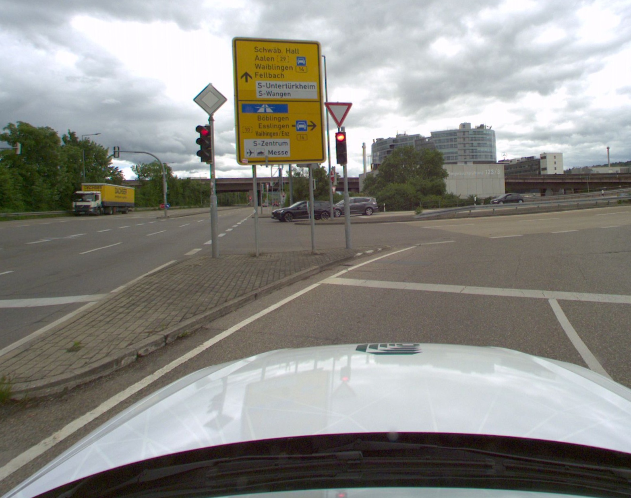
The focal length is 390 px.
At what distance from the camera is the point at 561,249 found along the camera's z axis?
9639mm

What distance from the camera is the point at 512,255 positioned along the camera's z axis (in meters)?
9.18

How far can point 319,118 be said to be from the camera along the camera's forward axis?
10.2 m

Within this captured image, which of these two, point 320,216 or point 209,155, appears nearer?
point 209,155

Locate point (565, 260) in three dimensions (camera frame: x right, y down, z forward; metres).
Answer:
(5.52, 0.29, 7.94)

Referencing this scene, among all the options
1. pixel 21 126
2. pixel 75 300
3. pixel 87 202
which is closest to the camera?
pixel 75 300

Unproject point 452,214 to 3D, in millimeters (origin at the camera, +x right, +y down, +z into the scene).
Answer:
(9690, -2325, 26270)

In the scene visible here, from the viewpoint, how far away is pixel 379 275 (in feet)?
24.6

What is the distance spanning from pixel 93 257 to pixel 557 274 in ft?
39.8

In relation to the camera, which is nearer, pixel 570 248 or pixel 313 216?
pixel 570 248

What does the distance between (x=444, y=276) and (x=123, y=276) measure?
21.4ft

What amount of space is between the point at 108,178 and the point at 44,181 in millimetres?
20629

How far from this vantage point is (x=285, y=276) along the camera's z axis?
732 cm

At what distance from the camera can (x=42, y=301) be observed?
703cm

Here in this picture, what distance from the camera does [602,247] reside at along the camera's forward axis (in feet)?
31.2

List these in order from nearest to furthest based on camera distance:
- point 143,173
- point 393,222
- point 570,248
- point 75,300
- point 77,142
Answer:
point 75,300, point 570,248, point 393,222, point 77,142, point 143,173

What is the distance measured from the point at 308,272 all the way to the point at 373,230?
432 inches

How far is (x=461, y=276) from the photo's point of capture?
7029 mm

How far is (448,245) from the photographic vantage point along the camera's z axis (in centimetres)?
1157

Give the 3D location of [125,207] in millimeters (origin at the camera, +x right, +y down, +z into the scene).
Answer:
(-27778, -6525, 64012)

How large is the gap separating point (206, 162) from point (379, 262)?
4892 mm

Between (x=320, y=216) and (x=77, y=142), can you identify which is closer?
(x=320, y=216)

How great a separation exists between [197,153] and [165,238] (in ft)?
29.5
